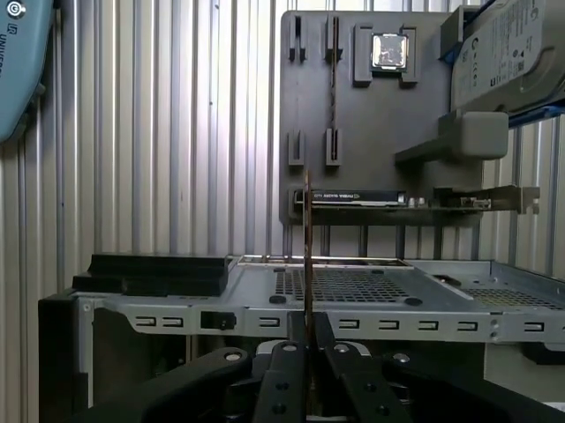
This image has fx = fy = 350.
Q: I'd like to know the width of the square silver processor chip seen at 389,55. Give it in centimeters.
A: Maybe 3.4cm.
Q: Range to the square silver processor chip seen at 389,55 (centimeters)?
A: Roughly 33.4cm from the viewpoint.
